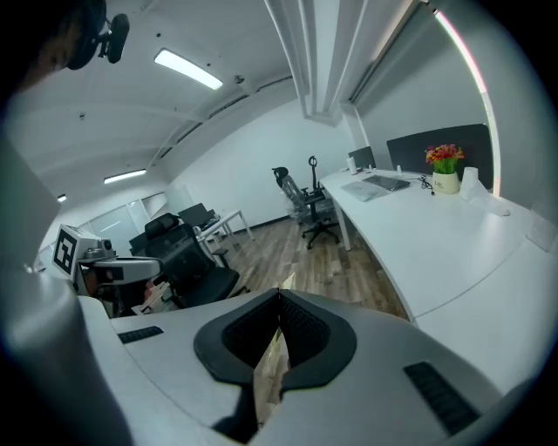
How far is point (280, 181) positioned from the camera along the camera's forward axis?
161.4 cm

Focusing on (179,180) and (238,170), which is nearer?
(238,170)

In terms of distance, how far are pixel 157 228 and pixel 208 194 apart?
2.699m

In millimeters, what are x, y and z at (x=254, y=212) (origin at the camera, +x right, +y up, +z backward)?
(-649, 382, -3364)

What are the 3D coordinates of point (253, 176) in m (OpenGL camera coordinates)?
(-0.612, 1.193, -2.968)

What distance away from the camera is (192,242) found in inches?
46.53

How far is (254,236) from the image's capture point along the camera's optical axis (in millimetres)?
3110

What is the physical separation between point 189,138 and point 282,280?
4.260 m

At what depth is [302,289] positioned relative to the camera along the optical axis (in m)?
1.185

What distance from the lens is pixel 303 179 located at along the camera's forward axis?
9.013ft

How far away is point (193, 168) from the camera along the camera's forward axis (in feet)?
10.461

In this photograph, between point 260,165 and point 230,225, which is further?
point 230,225

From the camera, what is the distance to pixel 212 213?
249.4cm

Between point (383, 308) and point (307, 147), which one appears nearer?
point (383, 308)

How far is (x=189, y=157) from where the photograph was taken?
3.083m

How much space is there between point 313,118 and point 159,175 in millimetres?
4795

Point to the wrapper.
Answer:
[289,281]

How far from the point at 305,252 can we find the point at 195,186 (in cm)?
358.2
